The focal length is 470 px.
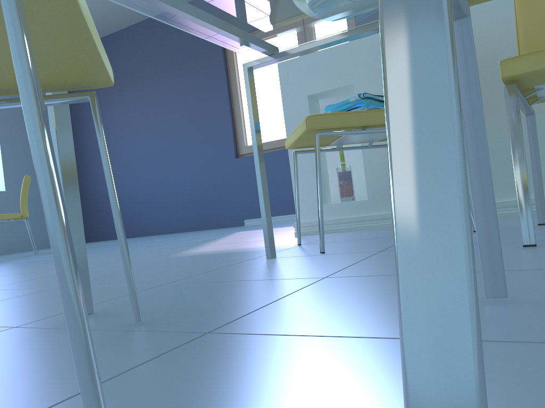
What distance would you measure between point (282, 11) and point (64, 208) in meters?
0.89

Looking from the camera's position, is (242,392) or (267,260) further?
(267,260)

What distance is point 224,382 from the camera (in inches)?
15.3

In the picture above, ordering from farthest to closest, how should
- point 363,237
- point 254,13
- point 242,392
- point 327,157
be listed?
point 327,157 > point 363,237 > point 254,13 > point 242,392

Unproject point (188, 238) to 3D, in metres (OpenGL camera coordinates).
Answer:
(-0.63, -0.26, -3.52)

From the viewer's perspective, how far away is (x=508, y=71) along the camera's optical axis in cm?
93

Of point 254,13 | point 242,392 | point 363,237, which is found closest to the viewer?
point 242,392

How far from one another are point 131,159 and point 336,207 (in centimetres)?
416

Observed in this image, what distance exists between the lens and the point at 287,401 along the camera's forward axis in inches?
13.2

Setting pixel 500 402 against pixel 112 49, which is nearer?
pixel 500 402

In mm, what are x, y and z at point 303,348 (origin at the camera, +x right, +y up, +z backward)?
(30, -139, -455)

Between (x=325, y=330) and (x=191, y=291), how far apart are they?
0.45 meters

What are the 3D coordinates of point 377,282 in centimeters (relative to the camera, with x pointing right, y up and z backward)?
(17, -13, -76)

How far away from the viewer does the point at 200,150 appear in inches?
203

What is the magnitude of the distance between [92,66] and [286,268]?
0.64m

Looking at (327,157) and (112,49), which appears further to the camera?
(112,49)

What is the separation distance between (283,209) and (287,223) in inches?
28.5

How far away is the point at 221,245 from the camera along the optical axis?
2.17 m

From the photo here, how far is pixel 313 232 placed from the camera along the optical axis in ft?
6.89

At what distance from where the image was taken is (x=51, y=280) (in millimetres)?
1492

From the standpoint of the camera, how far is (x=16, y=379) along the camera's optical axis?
0.47 meters

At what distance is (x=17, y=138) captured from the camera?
5.51 meters

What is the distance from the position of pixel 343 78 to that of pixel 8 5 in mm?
1827
